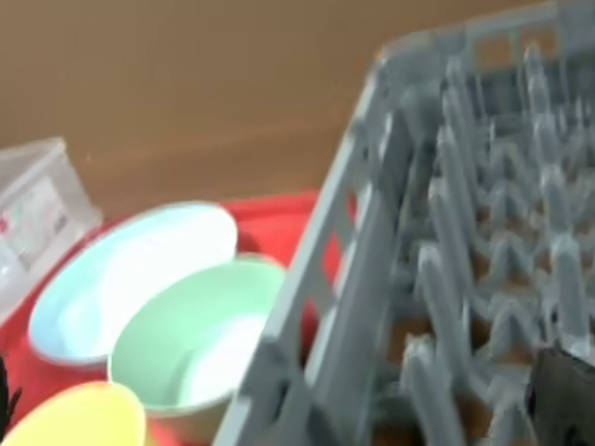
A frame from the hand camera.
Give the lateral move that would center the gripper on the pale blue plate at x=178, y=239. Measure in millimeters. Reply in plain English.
The side offset from the fingertips to the pale blue plate works out to 84 millimeters to the left.

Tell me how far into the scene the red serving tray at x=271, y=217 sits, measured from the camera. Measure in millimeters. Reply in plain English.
The estimated depth of the red serving tray from the camera is 481 millimeters.

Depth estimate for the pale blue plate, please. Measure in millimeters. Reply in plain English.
The z-distance from the camera to the pale blue plate is 494 millimeters.

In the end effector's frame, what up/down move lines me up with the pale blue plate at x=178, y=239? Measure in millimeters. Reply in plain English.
The gripper's vertical error to the pale blue plate at x=178, y=239, expressed in its own frame, is 188 millimeters down.

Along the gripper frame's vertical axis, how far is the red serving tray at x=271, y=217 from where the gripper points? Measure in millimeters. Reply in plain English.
The up/down offset of the red serving tray at x=271, y=217 from the tool axis, in gripper coordinates, is 164 millimeters down.

